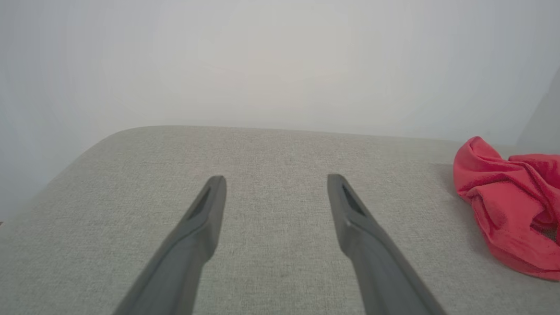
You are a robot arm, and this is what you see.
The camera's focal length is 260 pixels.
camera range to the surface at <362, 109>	61.5 cm
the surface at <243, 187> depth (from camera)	30.9 cm
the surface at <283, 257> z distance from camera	23.5 cm
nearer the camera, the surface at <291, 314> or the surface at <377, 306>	the surface at <377, 306>
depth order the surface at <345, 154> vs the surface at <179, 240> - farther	the surface at <345, 154>
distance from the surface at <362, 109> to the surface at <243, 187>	42.1 cm
